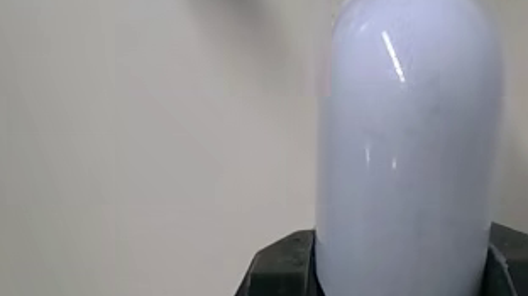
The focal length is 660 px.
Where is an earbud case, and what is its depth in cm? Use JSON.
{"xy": [408, 180], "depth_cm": 7.0}
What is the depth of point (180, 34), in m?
0.174
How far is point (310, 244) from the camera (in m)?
0.083
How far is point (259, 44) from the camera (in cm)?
17.0
